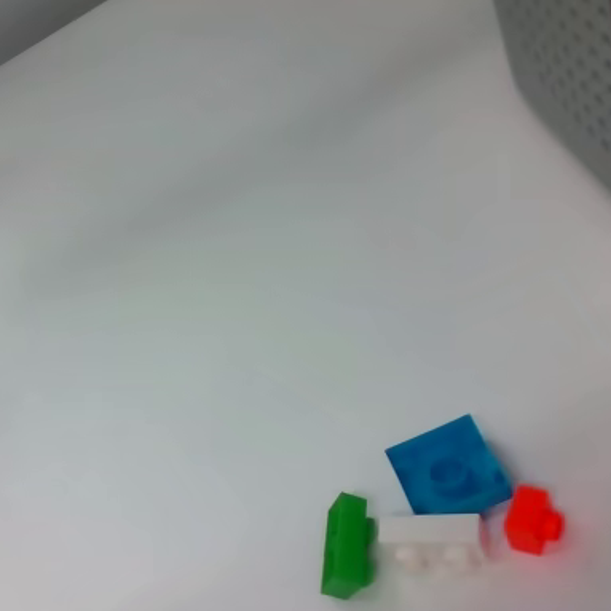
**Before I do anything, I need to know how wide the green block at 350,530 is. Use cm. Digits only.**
1.4

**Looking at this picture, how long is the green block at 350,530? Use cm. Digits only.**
3.4

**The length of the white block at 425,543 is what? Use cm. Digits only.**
3.3

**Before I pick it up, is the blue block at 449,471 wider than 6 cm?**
No

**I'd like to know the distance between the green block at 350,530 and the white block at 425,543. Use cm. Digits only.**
2.5

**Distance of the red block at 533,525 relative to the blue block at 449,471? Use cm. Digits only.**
3.5

